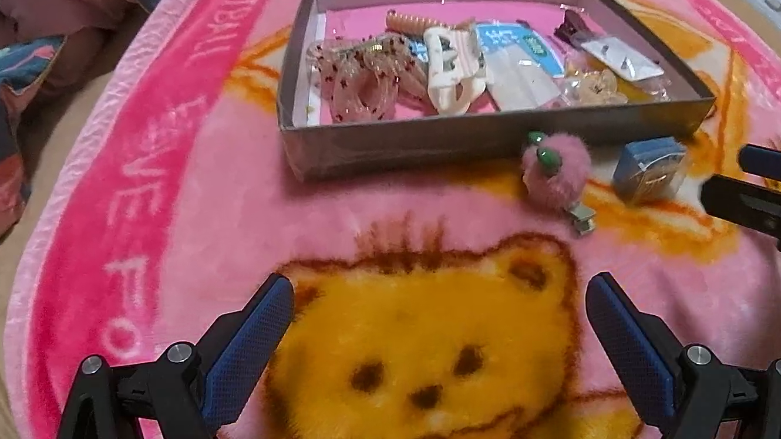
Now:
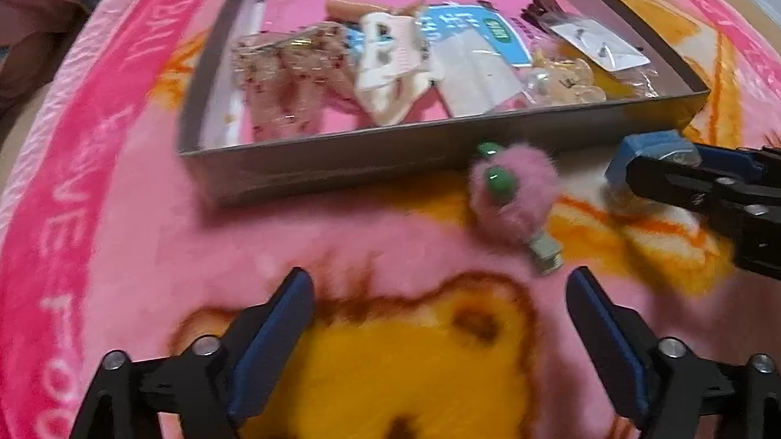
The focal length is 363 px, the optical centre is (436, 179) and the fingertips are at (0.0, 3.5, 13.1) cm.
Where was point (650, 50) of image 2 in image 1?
[666, 63]
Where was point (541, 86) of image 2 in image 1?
[574, 92]
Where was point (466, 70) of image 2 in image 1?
[512, 77]
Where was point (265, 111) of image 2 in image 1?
[348, 102]
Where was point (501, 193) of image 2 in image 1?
[549, 167]
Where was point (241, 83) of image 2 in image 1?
[316, 81]
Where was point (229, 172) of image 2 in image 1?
[324, 147]
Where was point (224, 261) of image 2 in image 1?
[313, 222]
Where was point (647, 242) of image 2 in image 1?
[661, 219]
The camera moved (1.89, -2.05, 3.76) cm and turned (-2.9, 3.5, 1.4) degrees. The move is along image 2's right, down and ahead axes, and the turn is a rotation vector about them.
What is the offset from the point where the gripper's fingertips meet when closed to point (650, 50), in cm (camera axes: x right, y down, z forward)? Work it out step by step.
Match in image 1: (666, 63)
Lens distortion: too large to triangulate
Depth by eye ≈ 23.3 cm
Right of the camera ≈ 16.6 cm
Down from the camera ≈ -10.1 cm
Offset = (right, down, depth) - fingertips = (16.6, -10.1, 23.3) - (0.0, 3.5, 13.1) = (16.6, -13.6, 10.2) cm
Would the fingertips close on that exact spot? no
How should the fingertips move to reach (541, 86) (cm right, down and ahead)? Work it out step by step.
Match in image 1: (574, 92)
Lens distortion: too large to triangulate
Depth by eye ≈ 17.8 cm
Right of the camera ≈ 5.4 cm
Down from the camera ≈ -4.8 cm
Offset = (right, down, depth) - fingertips = (5.4, -4.8, 17.8) - (0.0, 3.5, 13.1) = (5.4, -8.3, 4.7) cm
Would the fingertips close on that exact spot? no
